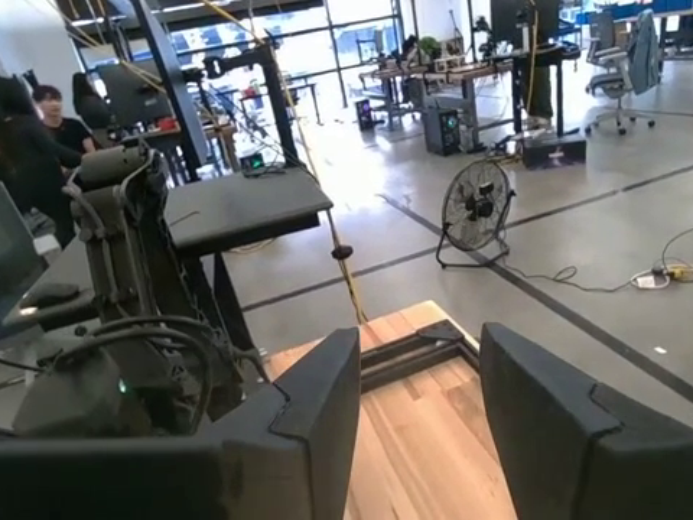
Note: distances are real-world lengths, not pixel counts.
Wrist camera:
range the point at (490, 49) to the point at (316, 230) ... 2.5 m
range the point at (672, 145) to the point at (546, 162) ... 1.1 m
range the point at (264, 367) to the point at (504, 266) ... 2.2 m
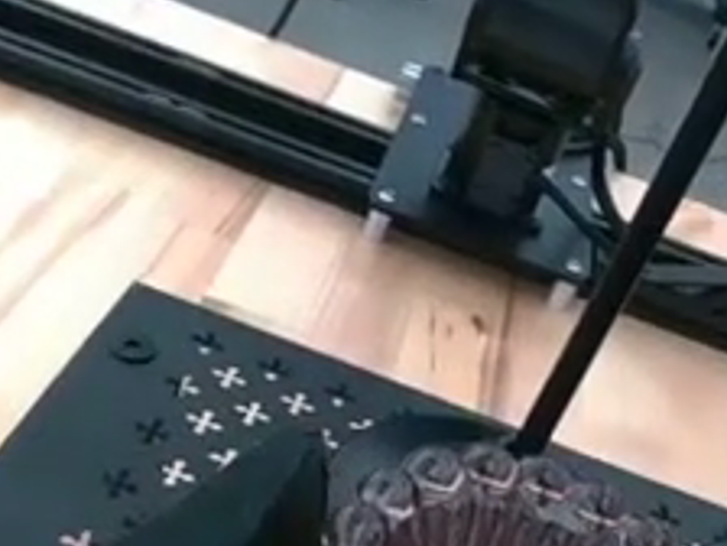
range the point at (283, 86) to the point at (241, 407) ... 0.5 m
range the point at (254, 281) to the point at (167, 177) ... 0.1 m
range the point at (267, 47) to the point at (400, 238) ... 0.2 m
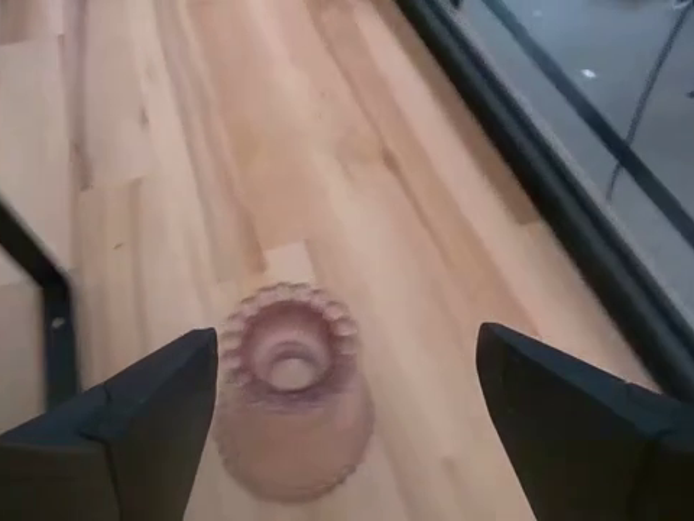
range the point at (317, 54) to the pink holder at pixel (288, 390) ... 0.3 m
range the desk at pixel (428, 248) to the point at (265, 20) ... 0.2 m
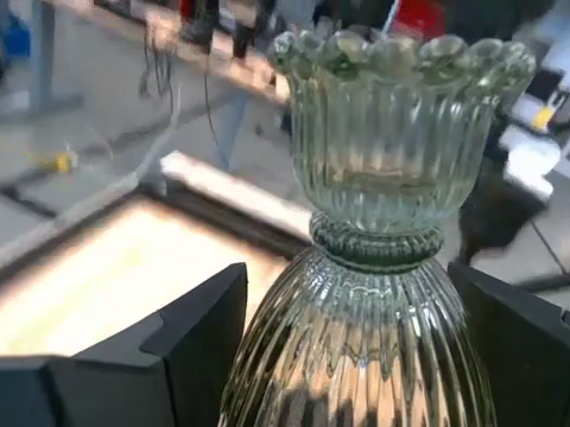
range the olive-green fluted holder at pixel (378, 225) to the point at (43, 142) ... 2.6 m
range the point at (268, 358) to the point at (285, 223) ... 0.6 m
